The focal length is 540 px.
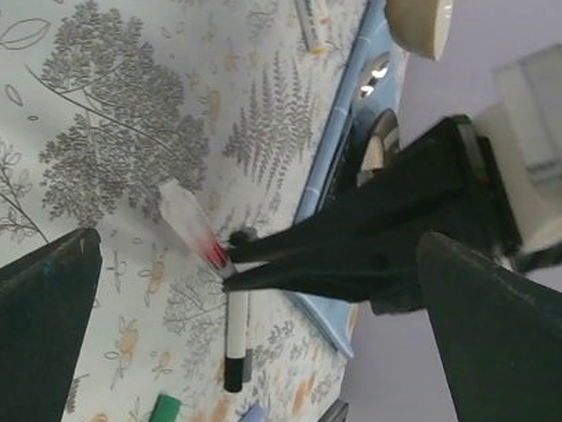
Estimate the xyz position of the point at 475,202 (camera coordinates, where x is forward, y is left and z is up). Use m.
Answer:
(0.211, -0.075, 0.003)

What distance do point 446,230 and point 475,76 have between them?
2.205ft

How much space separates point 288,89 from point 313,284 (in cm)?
17.2

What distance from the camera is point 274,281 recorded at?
255 millimetres

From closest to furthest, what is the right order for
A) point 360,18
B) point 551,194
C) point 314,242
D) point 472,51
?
point 551,194 < point 314,242 < point 360,18 < point 472,51

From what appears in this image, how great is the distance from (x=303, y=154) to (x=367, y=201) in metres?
0.217

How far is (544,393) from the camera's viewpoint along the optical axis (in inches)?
3.44

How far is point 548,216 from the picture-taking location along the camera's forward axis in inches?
7.58

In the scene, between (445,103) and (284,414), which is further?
(445,103)

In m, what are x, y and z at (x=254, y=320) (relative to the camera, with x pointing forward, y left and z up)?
(0.421, 0.021, -0.083)

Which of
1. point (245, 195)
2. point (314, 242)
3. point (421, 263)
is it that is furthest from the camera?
point (245, 195)

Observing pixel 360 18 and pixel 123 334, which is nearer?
pixel 123 334

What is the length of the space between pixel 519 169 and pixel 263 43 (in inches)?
7.42

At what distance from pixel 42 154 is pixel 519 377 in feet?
0.533

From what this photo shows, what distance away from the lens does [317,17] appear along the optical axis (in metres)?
0.381

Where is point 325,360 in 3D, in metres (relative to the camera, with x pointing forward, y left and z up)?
(0.687, -0.055, -0.184)

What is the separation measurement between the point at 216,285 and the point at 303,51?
18.4 centimetres

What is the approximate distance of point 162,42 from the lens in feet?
0.781

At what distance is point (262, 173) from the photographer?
1.235ft

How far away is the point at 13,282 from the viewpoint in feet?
0.334

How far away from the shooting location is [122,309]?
0.837ft

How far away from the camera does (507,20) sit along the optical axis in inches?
31.55

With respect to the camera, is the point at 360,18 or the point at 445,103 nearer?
the point at 360,18
